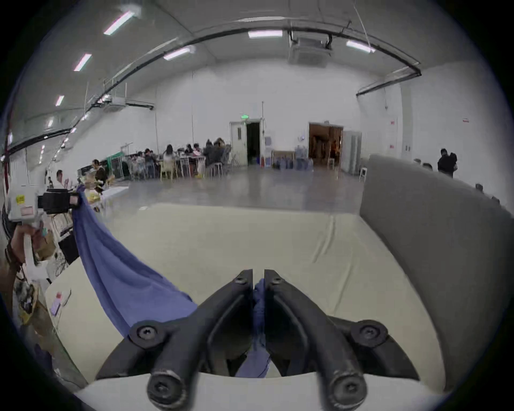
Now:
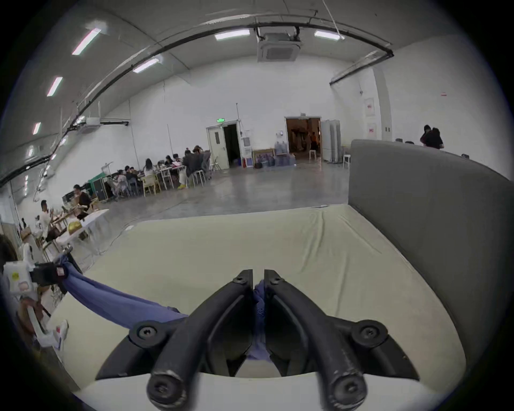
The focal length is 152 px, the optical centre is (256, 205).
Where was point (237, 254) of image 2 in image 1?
[250, 244]
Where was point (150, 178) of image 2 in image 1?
[168, 164]
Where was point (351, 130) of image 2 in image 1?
[372, 144]
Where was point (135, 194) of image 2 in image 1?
[151, 177]
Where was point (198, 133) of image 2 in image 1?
[221, 126]
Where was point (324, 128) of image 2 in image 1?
[345, 138]
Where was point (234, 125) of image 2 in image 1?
[257, 123]
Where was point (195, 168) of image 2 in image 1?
[214, 160]
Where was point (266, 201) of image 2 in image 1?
[279, 202]
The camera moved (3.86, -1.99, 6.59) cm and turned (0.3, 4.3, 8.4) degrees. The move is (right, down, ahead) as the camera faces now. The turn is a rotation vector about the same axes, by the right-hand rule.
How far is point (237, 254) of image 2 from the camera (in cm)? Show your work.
In image 1: (250, 244)
Lens distortion: small
With the camera's turn undone = (250, 244) rotated by (-0.3, -4.3, -8.4) degrees = (244, 246)
Disparity in y = 246 - 254 = -8 px, too small to triangulate
Estimated depth ≈ 74.9 cm
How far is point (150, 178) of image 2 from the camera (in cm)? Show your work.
In image 1: (168, 164)
Lens distortion: too large to triangulate
Estimated depth ≈ 433.0 cm
